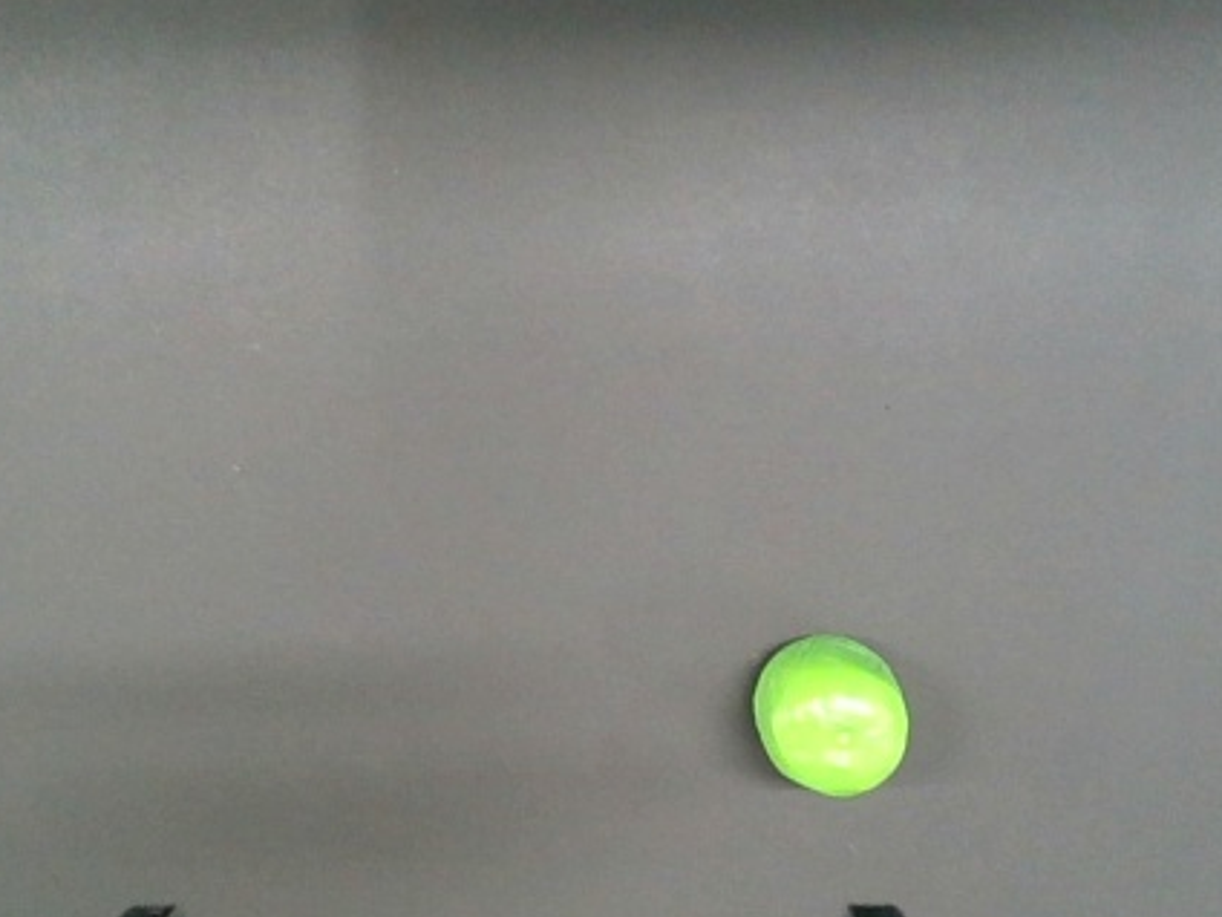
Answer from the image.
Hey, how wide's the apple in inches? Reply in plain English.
Maybe 3 inches.
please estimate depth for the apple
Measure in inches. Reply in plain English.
It's roughly 21 inches from the lens.
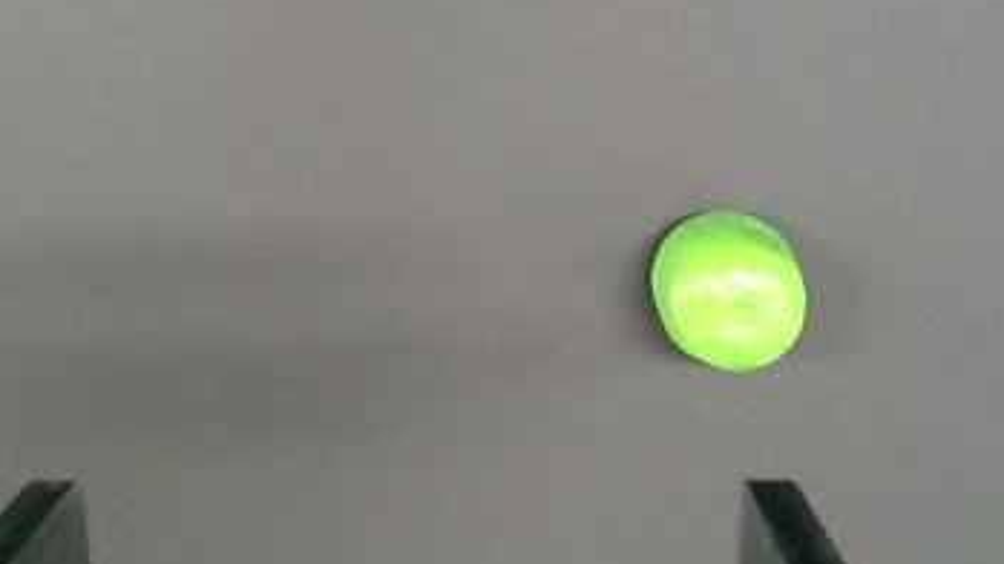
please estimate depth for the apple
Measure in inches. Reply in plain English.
It's roughly 21 inches from the lens.
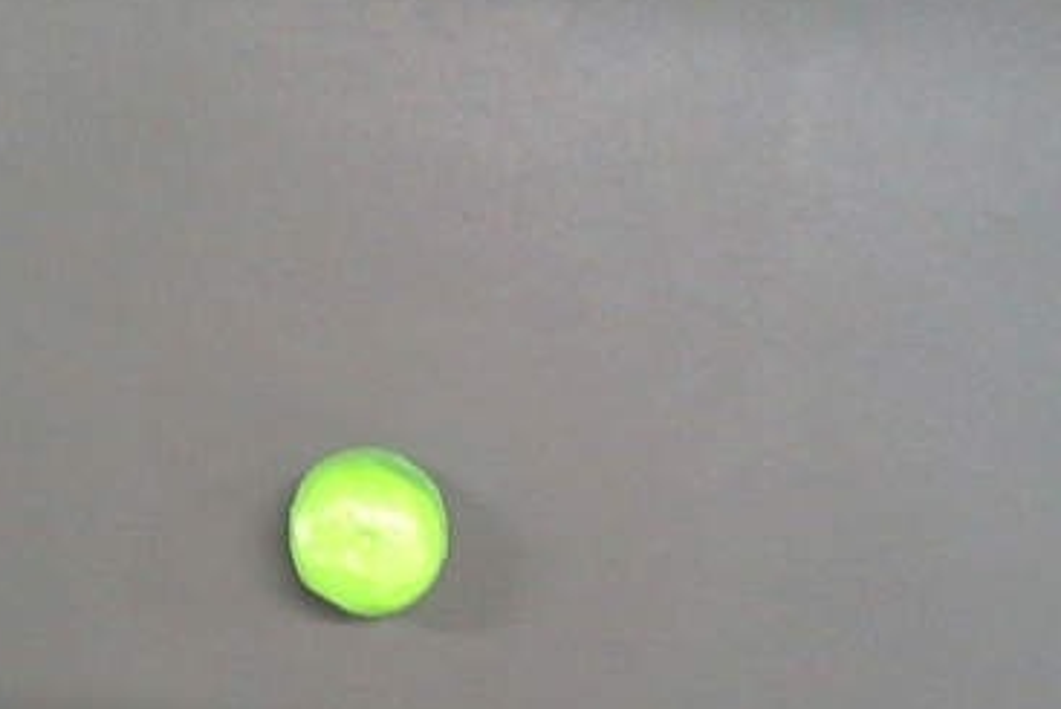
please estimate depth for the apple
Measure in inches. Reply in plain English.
It's roughly 19 inches from the lens.
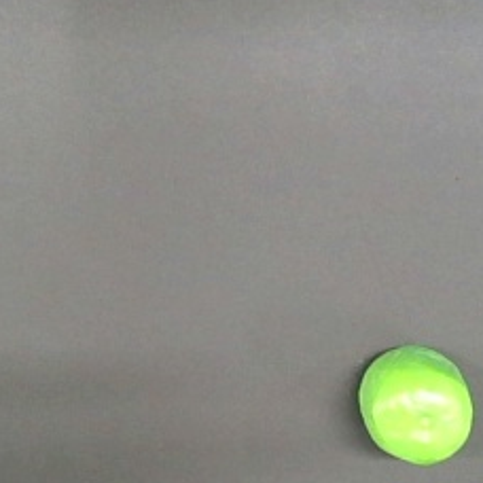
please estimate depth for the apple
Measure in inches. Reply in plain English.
It's roughly 21 inches from the lens.
